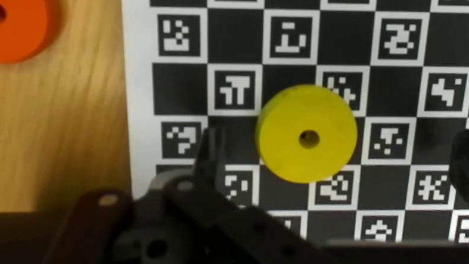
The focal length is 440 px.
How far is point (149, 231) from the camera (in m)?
0.110
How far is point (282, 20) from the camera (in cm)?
15.6
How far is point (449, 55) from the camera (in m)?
0.162
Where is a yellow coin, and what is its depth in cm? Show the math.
Pixel: (307, 124)
Edge pixels: (258, 149), (353, 118)
Span in the image = sqrt((353 - 258)^2 + (149 - 118)^2) = 100 px
True span ≈ 3.6 cm
Distance from the camera = focal length * true span / span in the image = 440 * 3.6 / 100 = 15.8 cm
